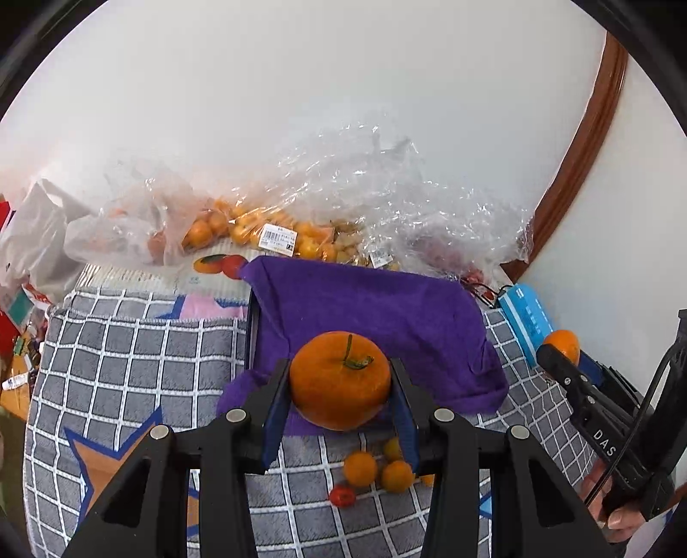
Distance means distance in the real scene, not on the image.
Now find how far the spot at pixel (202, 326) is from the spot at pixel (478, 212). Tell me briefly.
About 0.361 m, straight-line.
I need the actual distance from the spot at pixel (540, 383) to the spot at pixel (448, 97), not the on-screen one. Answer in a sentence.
It comes to 0.525 m.
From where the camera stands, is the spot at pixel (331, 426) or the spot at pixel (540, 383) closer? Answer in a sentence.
The nearer one is the spot at pixel (331, 426).
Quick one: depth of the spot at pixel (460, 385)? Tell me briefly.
0.315 m or so.
